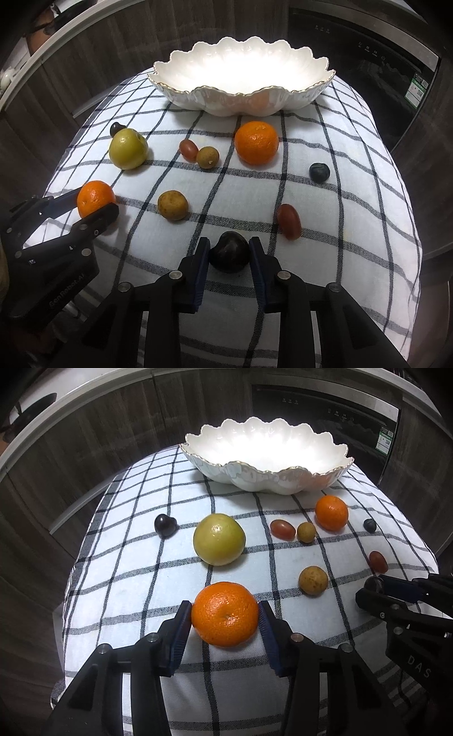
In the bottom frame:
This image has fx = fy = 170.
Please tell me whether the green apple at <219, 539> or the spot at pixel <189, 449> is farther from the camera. the spot at pixel <189, 449>
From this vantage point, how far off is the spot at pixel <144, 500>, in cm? 25 centimetres
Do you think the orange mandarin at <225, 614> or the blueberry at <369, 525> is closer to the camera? the orange mandarin
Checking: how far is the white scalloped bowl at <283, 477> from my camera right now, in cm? 17 centimetres
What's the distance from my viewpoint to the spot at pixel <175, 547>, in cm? 19 centimetres
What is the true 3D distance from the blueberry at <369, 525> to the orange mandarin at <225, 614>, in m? 0.23 metres
